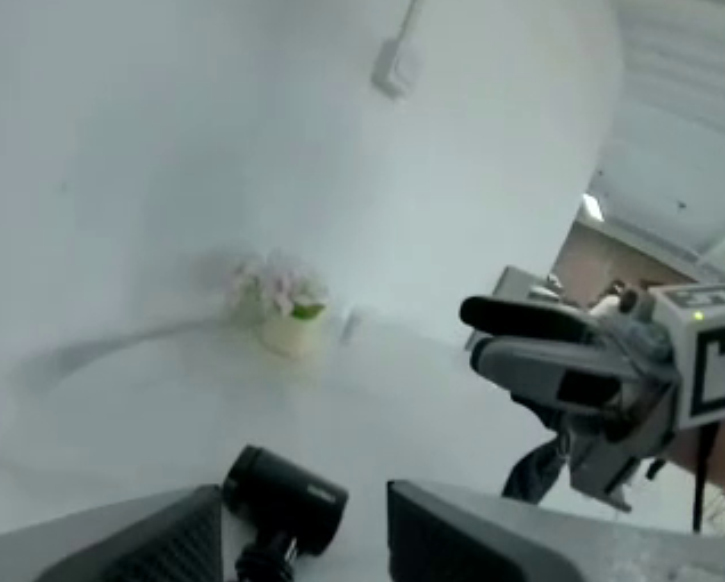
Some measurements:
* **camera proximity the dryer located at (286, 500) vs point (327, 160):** dryer located at (286, 500)
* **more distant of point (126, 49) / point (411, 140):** point (411, 140)
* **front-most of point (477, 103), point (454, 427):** point (454, 427)
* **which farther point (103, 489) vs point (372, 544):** point (372, 544)
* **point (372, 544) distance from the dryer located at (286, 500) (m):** 0.149
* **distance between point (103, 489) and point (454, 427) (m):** 0.608
